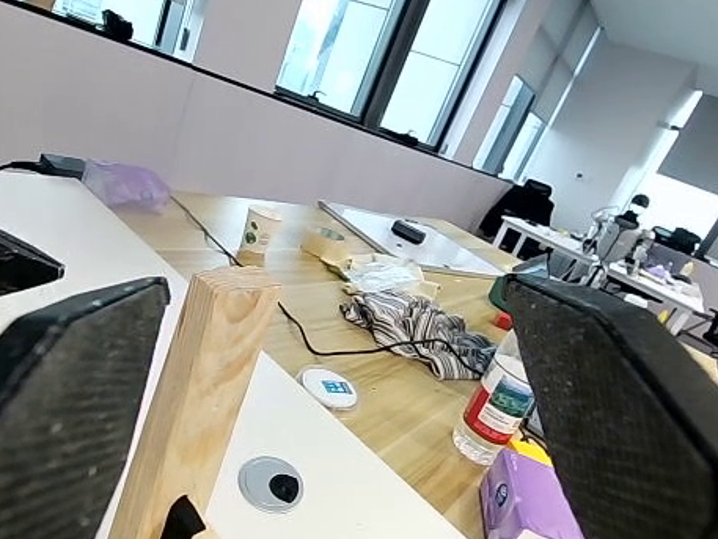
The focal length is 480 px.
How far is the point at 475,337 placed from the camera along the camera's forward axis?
3.123 feet

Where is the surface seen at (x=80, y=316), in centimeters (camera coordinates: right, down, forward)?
(-3.9, 0.7, 6.4)

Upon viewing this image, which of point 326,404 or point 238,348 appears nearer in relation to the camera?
point 238,348

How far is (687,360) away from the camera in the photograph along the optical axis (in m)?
0.065

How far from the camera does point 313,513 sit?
16.12 inches

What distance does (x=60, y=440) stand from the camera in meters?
0.059

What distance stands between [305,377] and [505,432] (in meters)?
0.251

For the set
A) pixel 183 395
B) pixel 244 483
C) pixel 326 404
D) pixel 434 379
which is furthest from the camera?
pixel 434 379

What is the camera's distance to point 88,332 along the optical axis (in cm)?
6.6

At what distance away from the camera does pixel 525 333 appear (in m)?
0.094

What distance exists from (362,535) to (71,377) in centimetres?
41.0

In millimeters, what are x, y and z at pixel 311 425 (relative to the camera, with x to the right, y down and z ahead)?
(-51, 169, 515)

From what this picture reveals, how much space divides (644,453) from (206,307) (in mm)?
147

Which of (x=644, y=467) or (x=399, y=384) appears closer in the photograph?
(x=644, y=467)

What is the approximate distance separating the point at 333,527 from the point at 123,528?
255 millimetres

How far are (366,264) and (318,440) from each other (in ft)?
2.056

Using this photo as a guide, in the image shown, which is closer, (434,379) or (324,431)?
(324,431)

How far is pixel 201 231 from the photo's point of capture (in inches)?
37.98

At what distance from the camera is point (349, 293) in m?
0.950

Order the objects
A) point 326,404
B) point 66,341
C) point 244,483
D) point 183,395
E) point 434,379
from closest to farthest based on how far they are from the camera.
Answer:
point 66,341 < point 183,395 < point 244,483 < point 326,404 < point 434,379

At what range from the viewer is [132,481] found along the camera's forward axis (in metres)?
0.187

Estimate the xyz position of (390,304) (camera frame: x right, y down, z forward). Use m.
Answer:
(0.056, 0.061, 0.853)

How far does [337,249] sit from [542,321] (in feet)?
3.369
